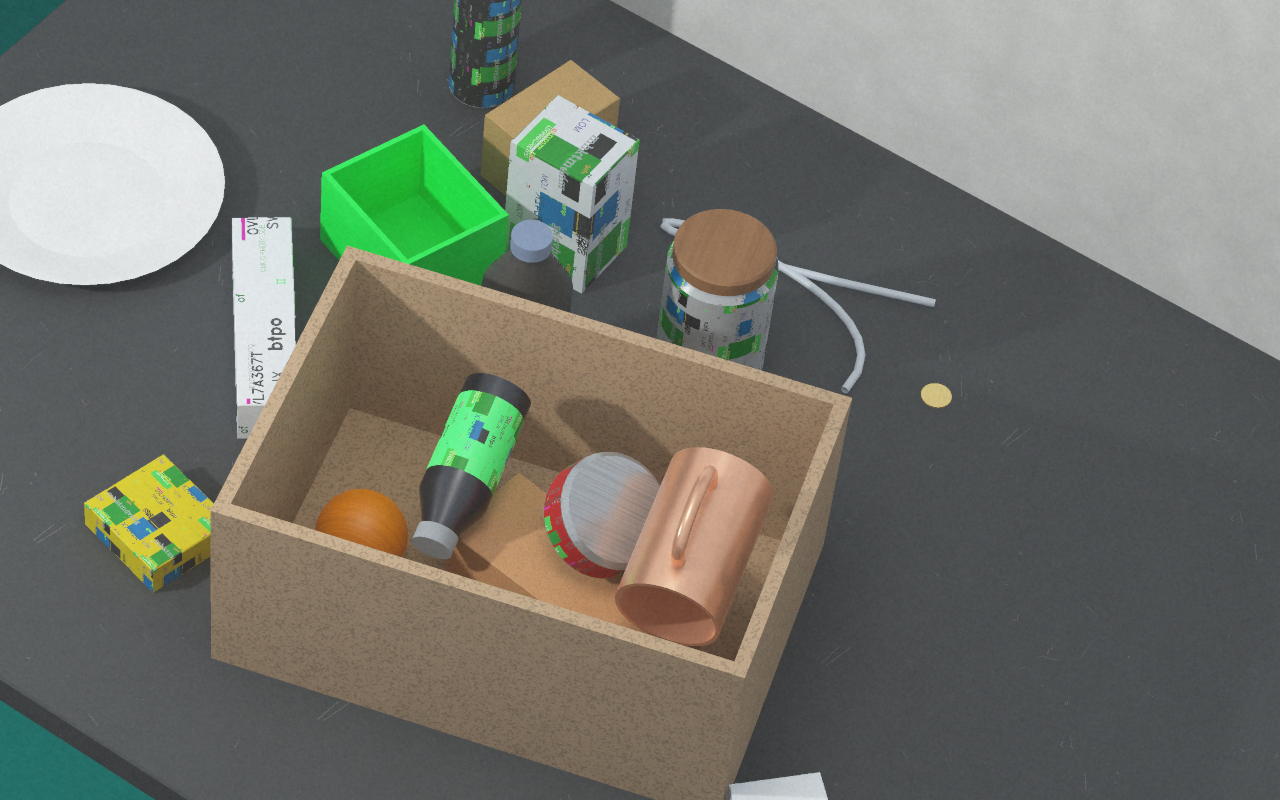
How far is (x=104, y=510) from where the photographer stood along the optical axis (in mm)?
2781

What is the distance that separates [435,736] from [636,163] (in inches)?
19.69

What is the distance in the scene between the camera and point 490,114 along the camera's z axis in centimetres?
300.4

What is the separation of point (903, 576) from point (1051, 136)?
39.0 centimetres

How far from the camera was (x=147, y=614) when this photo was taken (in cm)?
275.8

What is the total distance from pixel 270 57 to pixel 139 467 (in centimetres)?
43.6

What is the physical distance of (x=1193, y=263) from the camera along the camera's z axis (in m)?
2.99

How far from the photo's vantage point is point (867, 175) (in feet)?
10.15

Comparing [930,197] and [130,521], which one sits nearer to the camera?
[130,521]

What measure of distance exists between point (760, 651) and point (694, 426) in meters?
0.23

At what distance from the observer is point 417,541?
269.7cm

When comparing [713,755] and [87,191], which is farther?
[87,191]

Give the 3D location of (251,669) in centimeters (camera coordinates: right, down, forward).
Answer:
(-27.5, 19.1, 273.3)

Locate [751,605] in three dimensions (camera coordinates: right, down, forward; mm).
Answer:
(81, 149, 2804)

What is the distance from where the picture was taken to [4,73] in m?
3.09

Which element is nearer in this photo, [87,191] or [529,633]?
[529,633]

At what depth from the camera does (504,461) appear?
2.72 m
